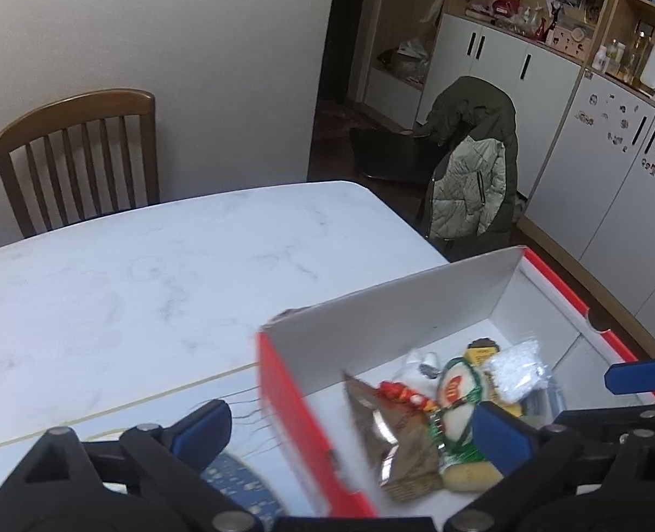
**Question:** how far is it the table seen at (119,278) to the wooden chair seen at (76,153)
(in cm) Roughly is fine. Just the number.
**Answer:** 74

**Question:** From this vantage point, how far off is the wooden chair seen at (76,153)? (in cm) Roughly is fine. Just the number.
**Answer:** 92

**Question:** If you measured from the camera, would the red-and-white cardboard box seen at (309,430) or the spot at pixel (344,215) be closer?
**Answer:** red-and-white cardboard box seen at (309,430)

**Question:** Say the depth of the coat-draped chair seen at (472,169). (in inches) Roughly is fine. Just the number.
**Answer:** 50

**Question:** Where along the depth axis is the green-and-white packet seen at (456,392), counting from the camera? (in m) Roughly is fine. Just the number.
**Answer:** 0.28

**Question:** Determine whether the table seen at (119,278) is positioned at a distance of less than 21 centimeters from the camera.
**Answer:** nope

